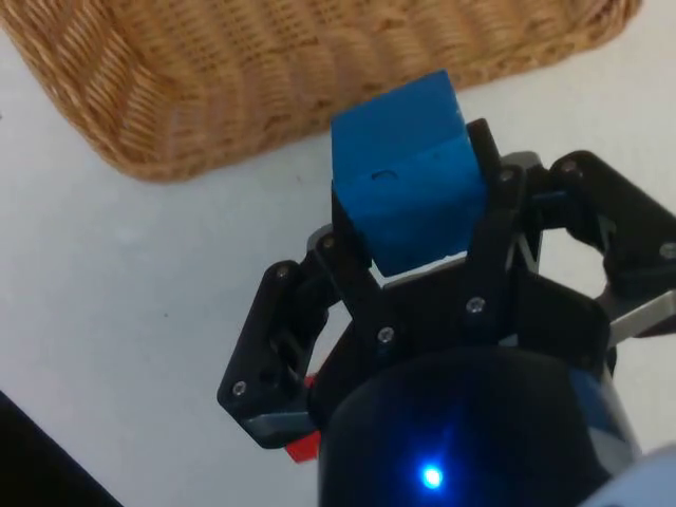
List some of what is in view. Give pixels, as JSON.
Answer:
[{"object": "block", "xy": [407, 174]}]

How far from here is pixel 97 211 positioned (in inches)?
17.74

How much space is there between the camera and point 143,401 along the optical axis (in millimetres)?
579

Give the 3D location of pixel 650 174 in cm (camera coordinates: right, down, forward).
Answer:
(21.0, -6.1, 44.0)

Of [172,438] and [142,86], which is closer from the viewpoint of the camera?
[142,86]

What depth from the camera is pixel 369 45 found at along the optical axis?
357mm

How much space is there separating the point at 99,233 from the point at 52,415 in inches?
8.73

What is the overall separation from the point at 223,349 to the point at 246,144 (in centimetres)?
23.5

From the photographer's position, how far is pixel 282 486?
668mm

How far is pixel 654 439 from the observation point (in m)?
0.627

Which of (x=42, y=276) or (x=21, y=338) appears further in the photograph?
(x=21, y=338)

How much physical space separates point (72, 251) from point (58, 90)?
170mm

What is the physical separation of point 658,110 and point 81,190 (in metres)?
0.380

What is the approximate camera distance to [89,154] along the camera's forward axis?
0.423m

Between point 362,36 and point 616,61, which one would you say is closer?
point 362,36

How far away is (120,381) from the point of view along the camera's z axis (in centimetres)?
56.2

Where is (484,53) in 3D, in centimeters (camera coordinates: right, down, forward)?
(7.5, -11.0, 33.6)

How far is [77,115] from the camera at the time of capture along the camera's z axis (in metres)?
0.340
